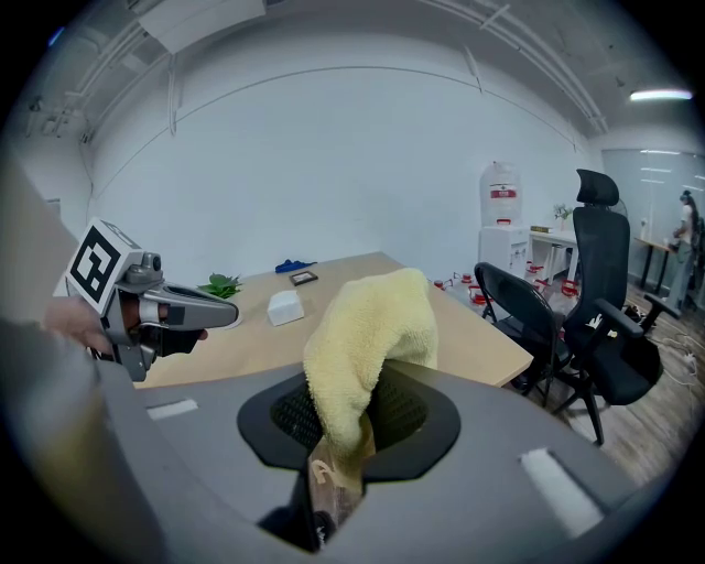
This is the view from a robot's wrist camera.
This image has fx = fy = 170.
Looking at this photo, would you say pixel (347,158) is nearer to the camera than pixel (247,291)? No
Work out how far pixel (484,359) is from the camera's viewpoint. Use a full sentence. Pixel (484,359) appears at a camera distance of 214 millimetres.
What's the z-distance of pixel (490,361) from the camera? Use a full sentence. From where the picture was taken, pixel (490,361) is about 206 millimetres away.
